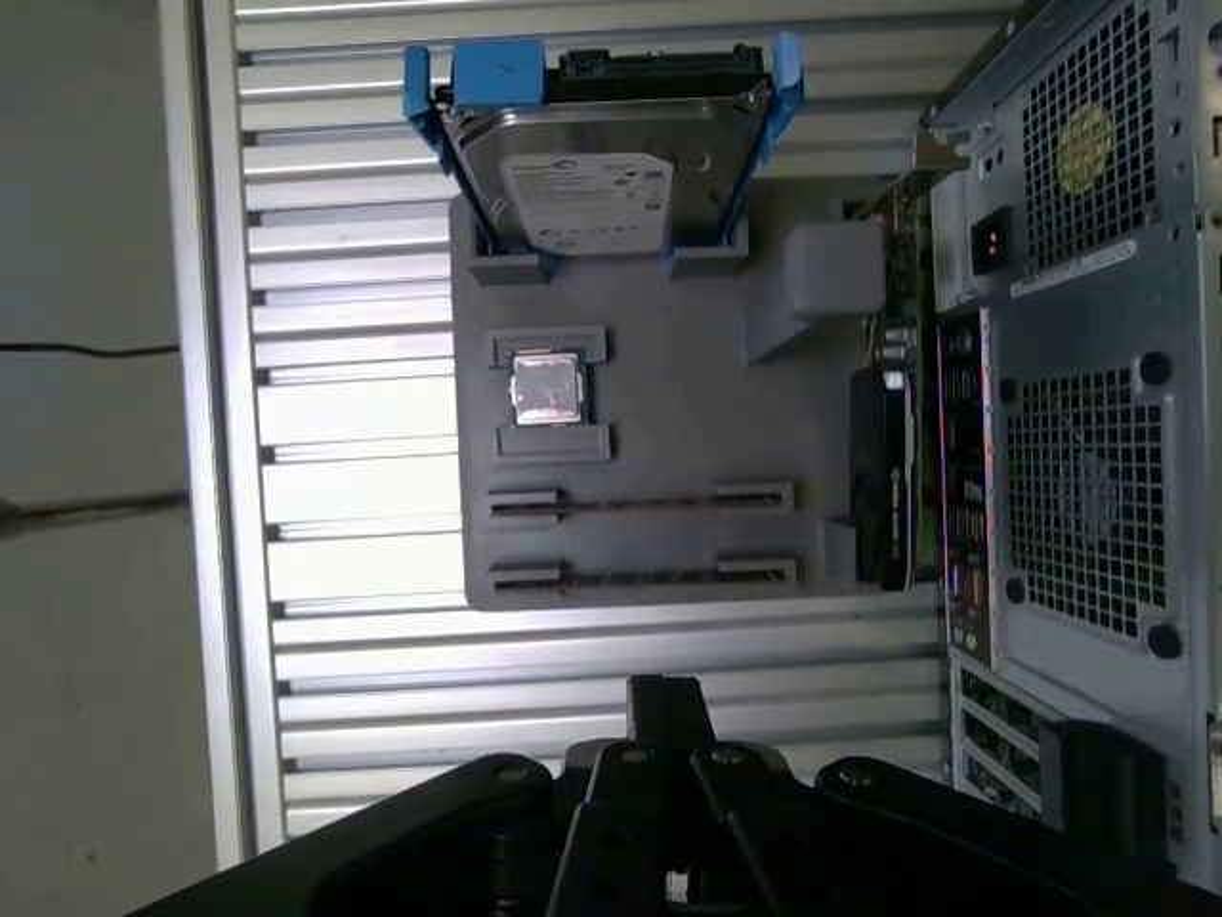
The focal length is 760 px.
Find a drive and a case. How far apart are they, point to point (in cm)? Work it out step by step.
Drive: at (592, 182), depth ≈ 27.1 cm
Case: at (1089, 344), depth ≈ 25.2 cm
Difference in the image plane ≈ 17.9 cm
Depth difference = 27.1 − 25.2 = 1.9 cm
Total distance = √(difference in the image plane² + depth difference²) = √(17.9² + 1.9²) = 18.0 cm
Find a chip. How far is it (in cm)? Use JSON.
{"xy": [550, 386], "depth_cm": 35.6}
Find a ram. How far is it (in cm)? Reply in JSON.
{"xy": [640, 505], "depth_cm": 36.6}
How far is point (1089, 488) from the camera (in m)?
0.259
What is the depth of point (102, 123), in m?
1.177
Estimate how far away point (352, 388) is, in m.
0.375
